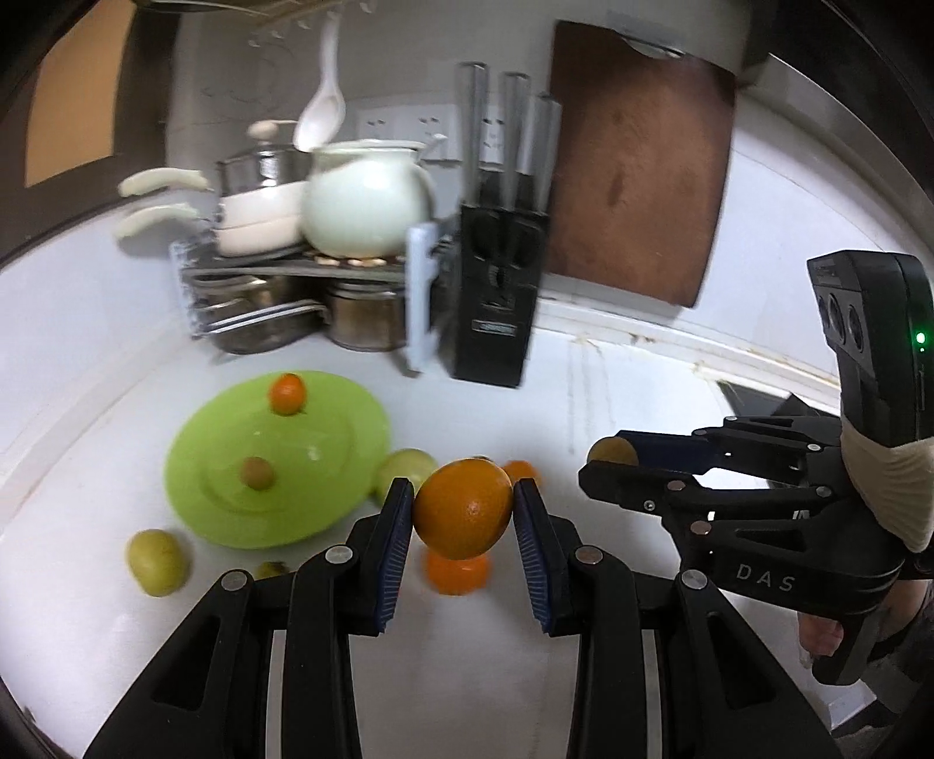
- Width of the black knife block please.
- 8.0 cm
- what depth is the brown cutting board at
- 32.0 cm
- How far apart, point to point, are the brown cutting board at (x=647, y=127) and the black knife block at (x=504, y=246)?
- 29.1 cm
